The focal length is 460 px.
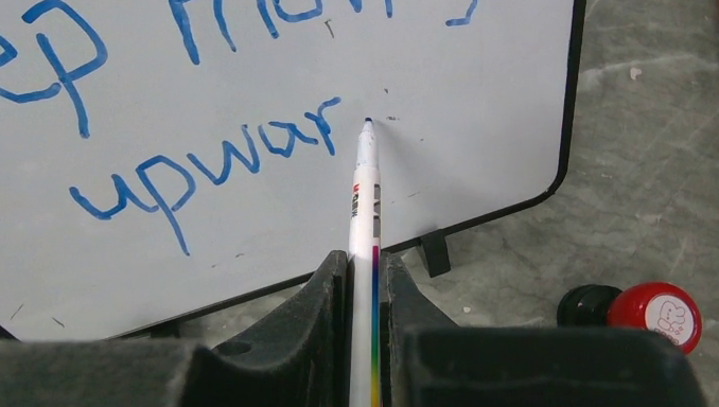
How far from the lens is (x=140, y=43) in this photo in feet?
0.54

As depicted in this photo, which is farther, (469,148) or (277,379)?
(469,148)

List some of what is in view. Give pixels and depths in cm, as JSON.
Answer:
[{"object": "black cap", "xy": [582, 305], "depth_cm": 25.3}, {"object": "white marker", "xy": [363, 222], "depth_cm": 15.0}]

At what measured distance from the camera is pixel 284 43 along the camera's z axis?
0.554 ft

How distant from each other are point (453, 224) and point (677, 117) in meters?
0.19

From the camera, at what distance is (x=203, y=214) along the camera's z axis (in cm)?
21.6

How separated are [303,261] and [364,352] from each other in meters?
0.14

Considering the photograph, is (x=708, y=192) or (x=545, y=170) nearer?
(x=545, y=170)

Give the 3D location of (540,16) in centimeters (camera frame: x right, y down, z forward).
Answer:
(6.9, -7.2, 17.2)

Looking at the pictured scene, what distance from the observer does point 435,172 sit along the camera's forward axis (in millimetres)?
216

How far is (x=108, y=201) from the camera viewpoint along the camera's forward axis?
205mm

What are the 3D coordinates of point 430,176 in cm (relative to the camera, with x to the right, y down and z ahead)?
(3.4, -1.3, 21.8)

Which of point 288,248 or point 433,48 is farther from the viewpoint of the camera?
point 288,248

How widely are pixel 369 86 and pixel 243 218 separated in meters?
0.09

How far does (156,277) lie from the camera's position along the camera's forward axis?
239 millimetres

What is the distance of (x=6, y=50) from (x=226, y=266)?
0.414ft

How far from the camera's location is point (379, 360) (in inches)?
4.41

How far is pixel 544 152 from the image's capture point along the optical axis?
0.710 feet
